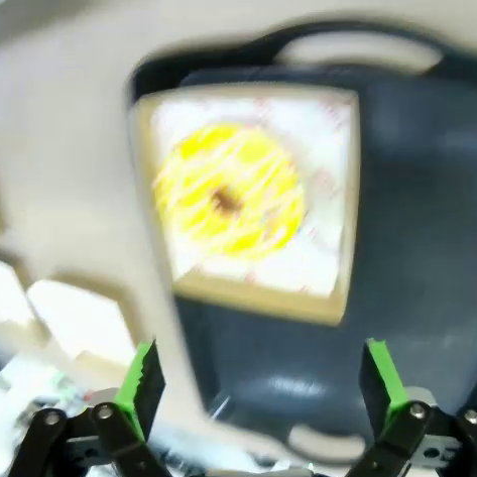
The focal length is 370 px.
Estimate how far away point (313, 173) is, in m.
0.199
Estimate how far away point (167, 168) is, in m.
0.219
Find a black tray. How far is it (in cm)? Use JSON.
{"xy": [467, 216], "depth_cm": 20.3}
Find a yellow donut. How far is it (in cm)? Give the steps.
Location: (227, 186)
Edges: (173, 148), (293, 233)
Apparent size = √((293 - 173)² + (233 - 148)²) = 147 px
Physical size ≈ 8.9 cm
Depth = focal length × physical size / apparent size = 370 × 8.9 / 147 = 22.4 cm
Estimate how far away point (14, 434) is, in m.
0.689
